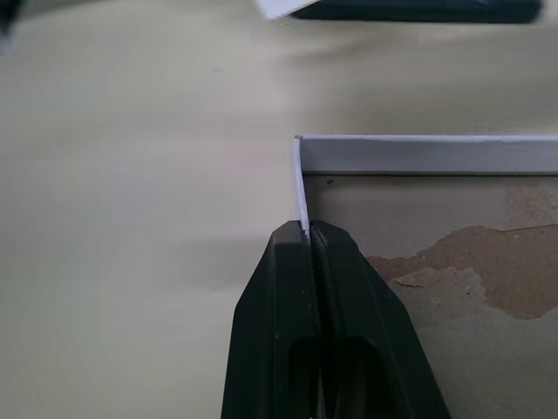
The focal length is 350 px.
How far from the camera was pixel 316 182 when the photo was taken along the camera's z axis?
0.419 ft

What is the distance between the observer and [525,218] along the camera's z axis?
0.390 feet

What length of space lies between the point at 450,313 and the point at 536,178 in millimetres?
68

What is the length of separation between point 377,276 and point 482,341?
55 mm

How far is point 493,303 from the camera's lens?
0.104m

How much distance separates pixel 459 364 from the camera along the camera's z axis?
0.095m

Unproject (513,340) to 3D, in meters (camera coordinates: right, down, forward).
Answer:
(0.071, 0.039, 0.100)

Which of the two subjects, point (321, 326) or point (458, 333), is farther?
point (458, 333)

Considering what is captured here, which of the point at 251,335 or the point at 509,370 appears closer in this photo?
the point at 251,335

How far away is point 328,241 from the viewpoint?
78 mm

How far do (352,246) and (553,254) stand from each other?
0.276 feet

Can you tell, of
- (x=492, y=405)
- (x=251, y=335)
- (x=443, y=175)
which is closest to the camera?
(x=251, y=335)

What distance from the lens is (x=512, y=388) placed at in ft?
0.309

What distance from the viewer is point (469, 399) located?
0.296 ft

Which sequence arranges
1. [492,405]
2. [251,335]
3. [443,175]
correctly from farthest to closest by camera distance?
[443,175], [492,405], [251,335]

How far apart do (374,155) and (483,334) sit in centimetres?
6.4

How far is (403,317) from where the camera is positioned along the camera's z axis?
0.062m

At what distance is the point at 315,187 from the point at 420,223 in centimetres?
3.9

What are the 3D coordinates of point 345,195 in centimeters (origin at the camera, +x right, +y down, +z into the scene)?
(2.6, -0.5, 12.4)

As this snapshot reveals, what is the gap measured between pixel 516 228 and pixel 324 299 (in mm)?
90

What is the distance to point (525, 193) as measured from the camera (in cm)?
12.4

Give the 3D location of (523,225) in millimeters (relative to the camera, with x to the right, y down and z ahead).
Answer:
(86, 6, 117)
